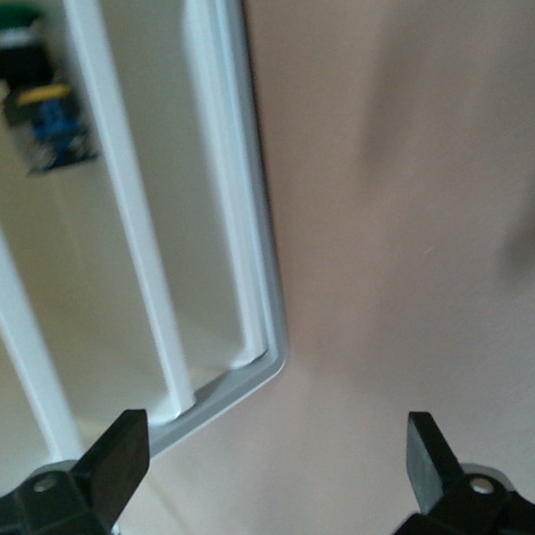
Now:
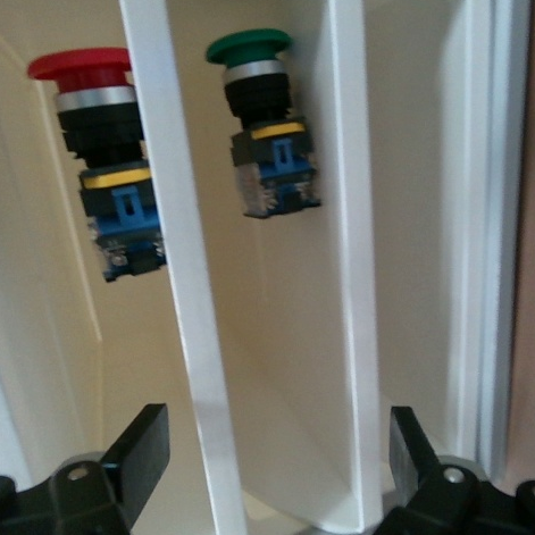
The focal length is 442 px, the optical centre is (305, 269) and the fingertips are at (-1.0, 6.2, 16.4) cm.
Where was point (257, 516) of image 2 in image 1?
[91, 432]
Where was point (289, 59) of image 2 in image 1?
[44, 28]
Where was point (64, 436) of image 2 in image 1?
out of view
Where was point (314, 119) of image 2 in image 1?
[76, 82]
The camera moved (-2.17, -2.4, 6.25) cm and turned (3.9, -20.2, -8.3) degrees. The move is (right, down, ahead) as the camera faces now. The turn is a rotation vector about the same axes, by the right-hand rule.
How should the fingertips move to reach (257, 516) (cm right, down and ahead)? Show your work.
Match in image 1: (91, 432)
Lens distortion: small
With the camera's turn undone = (91, 432) rotated by (-3.9, 20.2, 8.3) degrees = (237, 428)
Shift in y = 428 - 516 = -88 px
Pixels from centre = 428 - 269 = 159 px
Depth = (focal length * move down - pixels from centre * move ahead) / shift = (442 * (-2.4) - 159 * 6.25) / (-88) = (-1060.8 - 993.75) / (-88) = -2054.55 / (-88) = 23.3 cm
Right of the camera = (x - centre x) * depth / focal length = (257 - 305) * 23.3 / 442 = -2.5 cm
Down from the camera = (y - centre y) * depth / focal length = (516 - 269) * 23.3 / 442 = 13.0 cm
Offset = (right, down, depth) - fingertips = (-2.5, 13.0, 23.3) - (-1.0, 6.2, 16.4) = (-1.5, 6.8, 6.9) cm
Between the fingers? no
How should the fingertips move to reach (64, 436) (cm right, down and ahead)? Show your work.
Match in image 1: out of view, so can't triangulate
Depth by eye ~ 19.9 cm
Right of the camera ~ -11.0 cm
Down from the camera ~ 7.6 cm
Offset = (right, down, depth) - fingertips = (-11.0, 7.6, 19.9) - (-1.0, 6.2, 16.4) = (-10.0, 1.4, 3.5) cm
Between the fingers? no
